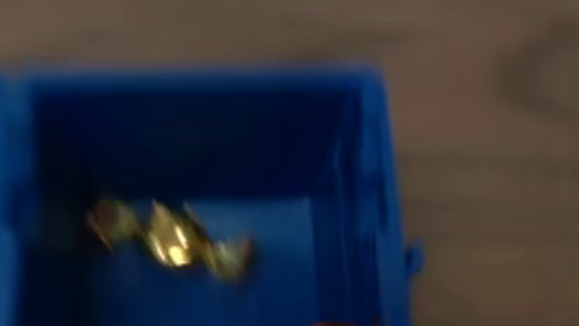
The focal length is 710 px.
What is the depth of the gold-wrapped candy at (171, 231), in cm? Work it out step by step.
Real size ≈ 1.9 cm
Endpoints: (164, 264), (176, 211)
Size in the image = √((176 - 164)² + (264 - 211)²) = 54 px
Distance from the camera = focal length · real size / size in the image = 710 · 1.9 / 54 = 25.0 cm
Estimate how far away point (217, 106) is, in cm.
19.8
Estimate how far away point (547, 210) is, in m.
0.27
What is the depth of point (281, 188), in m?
0.25
